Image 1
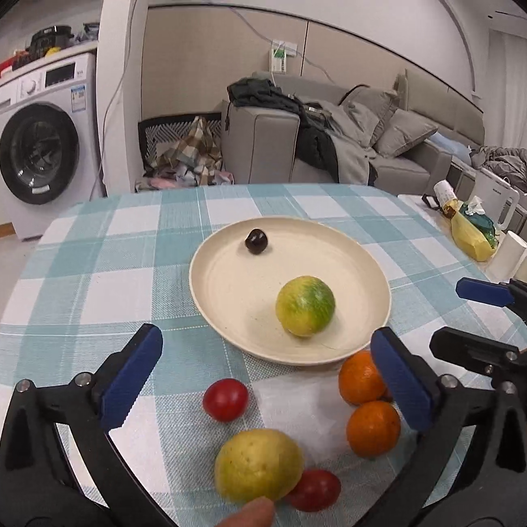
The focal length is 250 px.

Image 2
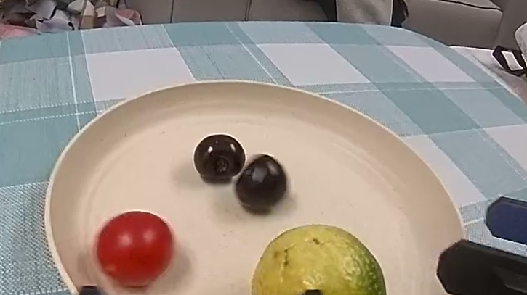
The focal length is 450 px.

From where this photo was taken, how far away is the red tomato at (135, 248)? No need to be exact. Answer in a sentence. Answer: The image puts the red tomato at (135, 248) at a depth of 166 millimeters.
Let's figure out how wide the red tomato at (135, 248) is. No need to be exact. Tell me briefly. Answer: The red tomato at (135, 248) is roughly 30 millimeters across.
